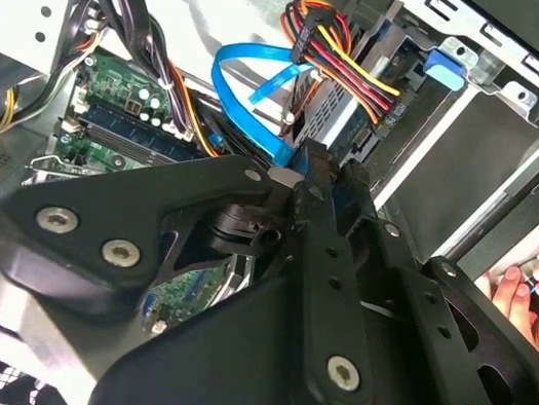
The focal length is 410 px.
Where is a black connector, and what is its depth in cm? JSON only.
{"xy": [318, 16], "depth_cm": 16.5}
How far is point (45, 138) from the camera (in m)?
0.339
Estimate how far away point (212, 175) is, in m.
0.105
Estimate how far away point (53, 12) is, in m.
0.145
